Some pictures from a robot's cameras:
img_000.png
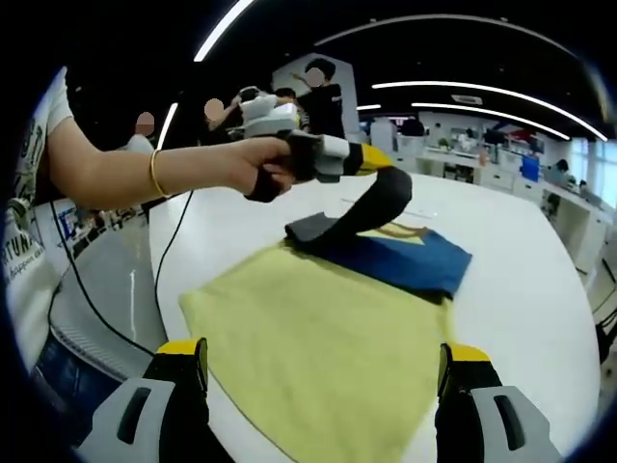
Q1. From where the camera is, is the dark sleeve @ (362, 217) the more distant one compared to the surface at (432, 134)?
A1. no

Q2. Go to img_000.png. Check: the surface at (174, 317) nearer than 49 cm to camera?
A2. yes

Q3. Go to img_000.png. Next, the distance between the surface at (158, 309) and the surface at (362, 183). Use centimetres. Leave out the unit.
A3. 81

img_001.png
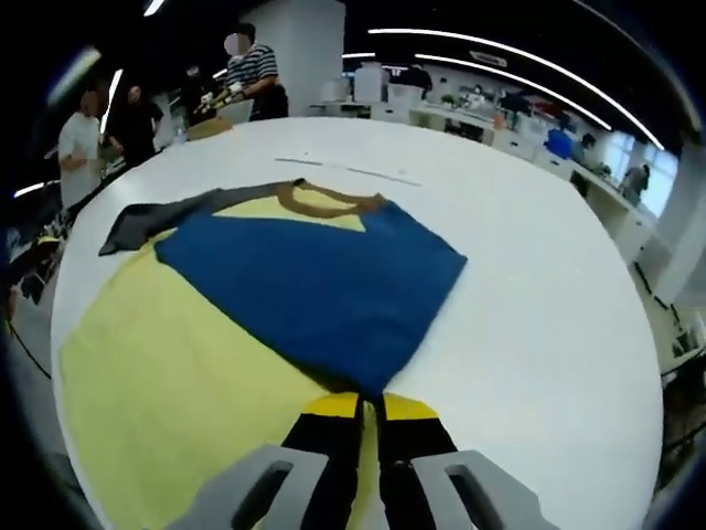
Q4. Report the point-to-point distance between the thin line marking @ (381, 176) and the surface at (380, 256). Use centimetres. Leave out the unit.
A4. 20

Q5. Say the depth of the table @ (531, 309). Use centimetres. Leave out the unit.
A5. 16

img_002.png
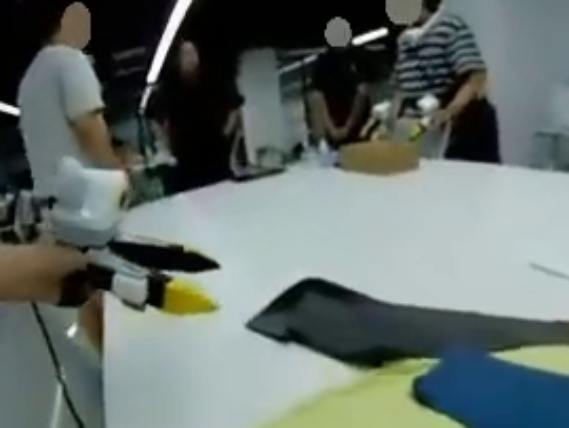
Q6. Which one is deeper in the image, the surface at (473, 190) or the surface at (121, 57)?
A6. surface at (121, 57)

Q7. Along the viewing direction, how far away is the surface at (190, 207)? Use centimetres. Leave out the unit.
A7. 149

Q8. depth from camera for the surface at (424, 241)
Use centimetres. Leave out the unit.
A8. 72

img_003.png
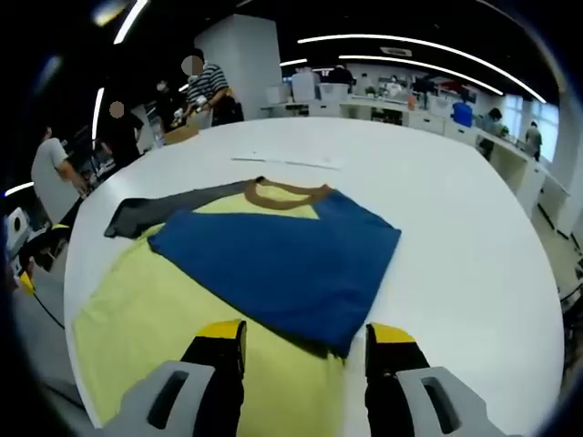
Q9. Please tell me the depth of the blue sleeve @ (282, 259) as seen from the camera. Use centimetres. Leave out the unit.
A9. 18

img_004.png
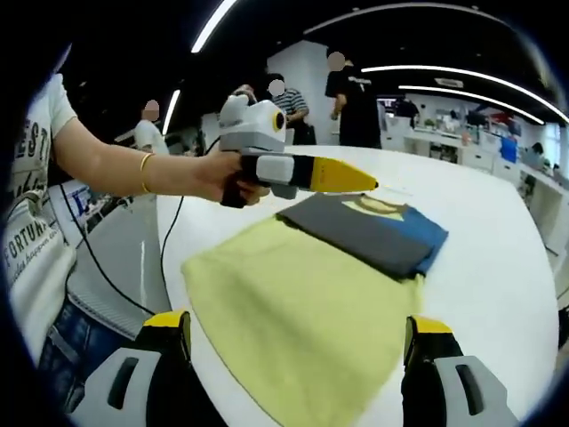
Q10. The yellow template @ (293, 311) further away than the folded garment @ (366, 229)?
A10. no

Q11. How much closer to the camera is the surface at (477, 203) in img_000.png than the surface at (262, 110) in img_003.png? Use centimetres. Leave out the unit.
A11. 181

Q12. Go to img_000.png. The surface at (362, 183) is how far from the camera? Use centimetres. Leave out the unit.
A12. 81

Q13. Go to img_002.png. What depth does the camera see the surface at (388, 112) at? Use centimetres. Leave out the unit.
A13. 187

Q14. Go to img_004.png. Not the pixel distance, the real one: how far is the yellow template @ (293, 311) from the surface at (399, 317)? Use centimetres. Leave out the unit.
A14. 13

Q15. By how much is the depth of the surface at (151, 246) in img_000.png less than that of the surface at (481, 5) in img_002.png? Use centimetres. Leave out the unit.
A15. 205

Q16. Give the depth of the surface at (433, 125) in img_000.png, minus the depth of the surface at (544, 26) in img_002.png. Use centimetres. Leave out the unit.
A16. 186

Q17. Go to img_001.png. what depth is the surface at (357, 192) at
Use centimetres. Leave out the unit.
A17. 28

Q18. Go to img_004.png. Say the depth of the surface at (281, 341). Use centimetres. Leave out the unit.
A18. 18

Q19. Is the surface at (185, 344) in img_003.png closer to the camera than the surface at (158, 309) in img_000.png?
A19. yes

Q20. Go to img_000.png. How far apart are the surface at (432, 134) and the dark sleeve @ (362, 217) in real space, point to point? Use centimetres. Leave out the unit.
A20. 630

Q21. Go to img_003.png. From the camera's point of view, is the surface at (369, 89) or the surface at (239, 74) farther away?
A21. surface at (369, 89)

